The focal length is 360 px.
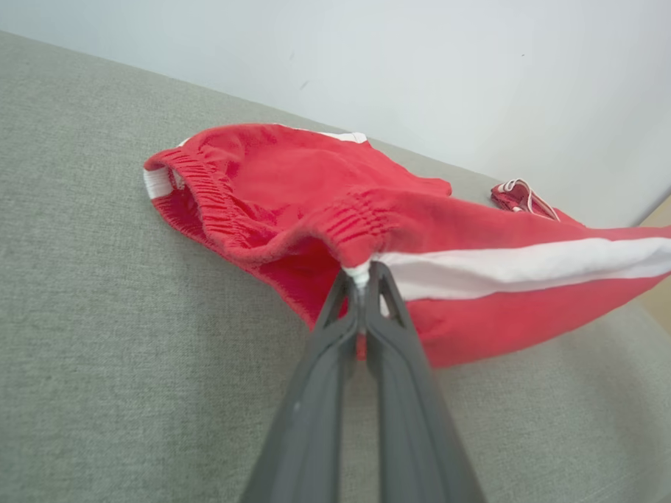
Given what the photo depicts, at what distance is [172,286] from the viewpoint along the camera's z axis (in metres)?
0.200

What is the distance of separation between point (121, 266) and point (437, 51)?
66.2 centimetres

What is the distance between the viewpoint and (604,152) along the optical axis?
0.928 meters

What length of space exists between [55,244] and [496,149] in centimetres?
85.8

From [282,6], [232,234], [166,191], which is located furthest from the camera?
[282,6]

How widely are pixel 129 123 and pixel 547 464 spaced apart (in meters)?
0.394

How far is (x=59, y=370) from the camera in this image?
152mm

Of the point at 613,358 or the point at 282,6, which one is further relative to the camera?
the point at 282,6

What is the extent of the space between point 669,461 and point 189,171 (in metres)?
0.448

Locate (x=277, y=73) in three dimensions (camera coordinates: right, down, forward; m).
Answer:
(-0.095, -0.296, 0.610)

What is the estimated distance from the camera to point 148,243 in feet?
0.696

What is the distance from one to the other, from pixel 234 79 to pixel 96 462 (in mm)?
590

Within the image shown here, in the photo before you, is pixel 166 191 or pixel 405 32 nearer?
pixel 166 191

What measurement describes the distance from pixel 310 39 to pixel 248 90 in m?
0.131

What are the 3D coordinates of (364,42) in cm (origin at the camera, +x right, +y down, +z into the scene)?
(5.0, -35.3, 61.1)

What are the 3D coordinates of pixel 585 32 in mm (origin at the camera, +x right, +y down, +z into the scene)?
(510, -449, 698)

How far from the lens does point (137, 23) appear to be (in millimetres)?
519

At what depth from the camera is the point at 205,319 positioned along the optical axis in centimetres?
19.4

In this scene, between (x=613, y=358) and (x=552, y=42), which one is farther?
(x=552, y=42)

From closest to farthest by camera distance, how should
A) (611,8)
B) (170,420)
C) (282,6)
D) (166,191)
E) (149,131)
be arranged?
1. (170,420)
2. (166,191)
3. (149,131)
4. (282,6)
5. (611,8)

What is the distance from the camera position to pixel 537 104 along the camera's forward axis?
30.70 inches

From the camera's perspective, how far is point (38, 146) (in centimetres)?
23.0

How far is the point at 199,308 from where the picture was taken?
19.8cm
